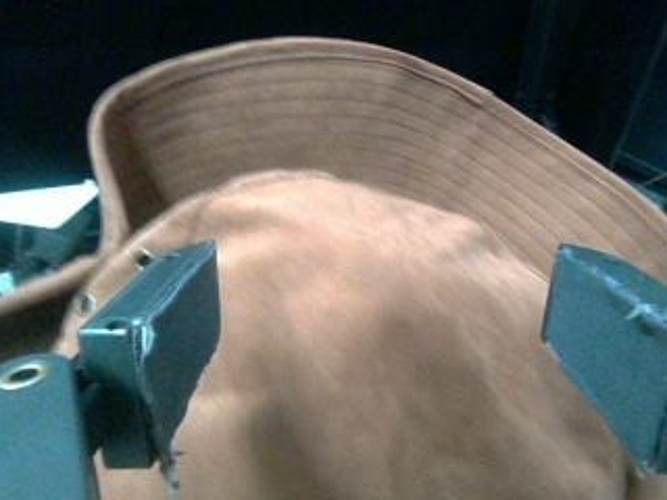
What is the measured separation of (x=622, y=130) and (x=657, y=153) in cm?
18.3

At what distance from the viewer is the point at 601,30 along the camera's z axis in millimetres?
1216

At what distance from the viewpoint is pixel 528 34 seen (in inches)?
50.96

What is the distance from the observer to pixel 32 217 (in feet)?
1.076

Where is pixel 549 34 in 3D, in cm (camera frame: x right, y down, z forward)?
(60.3, -60.3, 125.2)

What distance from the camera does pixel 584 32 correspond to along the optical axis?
1.262 metres

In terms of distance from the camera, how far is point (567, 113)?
1.389 m

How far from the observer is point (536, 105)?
4.538 ft

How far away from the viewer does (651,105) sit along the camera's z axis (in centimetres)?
126.1

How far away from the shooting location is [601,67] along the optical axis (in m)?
1.249

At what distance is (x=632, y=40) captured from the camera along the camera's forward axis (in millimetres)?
1148

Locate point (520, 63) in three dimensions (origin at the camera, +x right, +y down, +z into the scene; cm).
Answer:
(56.1, -56.2, 135.2)

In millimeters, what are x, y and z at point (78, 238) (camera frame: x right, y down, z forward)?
(-204, -9, 362)
